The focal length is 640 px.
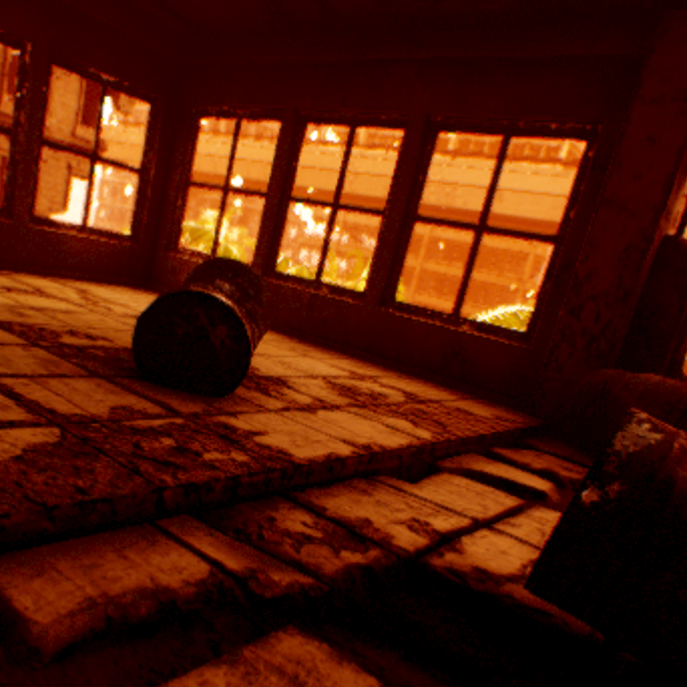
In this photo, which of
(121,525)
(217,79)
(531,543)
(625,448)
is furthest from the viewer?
(217,79)

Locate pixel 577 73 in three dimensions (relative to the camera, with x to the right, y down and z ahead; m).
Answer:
(1.57, -1.81, 4.91)

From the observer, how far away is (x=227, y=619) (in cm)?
142

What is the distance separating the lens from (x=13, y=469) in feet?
5.22

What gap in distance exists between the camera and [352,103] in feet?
19.5

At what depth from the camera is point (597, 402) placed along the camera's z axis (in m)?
4.13

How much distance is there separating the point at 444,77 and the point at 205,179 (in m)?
62.5

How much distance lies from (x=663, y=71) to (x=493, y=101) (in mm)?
1172

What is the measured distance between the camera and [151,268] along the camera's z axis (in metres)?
7.39

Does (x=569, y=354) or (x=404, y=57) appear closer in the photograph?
(x=569, y=354)

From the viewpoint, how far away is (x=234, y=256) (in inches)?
708

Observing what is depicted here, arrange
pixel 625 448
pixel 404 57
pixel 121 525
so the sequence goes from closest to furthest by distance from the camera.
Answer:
pixel 625 448
pixel 121 525
pixel 404 57

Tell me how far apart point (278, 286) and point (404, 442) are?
11.8ft

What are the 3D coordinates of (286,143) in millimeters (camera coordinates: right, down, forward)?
(-576, -1849, 6339)

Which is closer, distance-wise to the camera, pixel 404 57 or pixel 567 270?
pixel 567 270

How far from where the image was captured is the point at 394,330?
5.58m

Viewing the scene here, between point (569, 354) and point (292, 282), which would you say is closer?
point (569, 354)

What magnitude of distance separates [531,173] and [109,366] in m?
42.6

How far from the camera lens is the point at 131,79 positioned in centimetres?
667

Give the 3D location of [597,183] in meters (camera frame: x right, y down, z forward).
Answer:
(1.69, -1.04, 4.78)

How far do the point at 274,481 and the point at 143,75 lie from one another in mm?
5903

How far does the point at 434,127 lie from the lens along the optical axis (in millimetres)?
5559

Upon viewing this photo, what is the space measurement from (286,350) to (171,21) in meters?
3.51
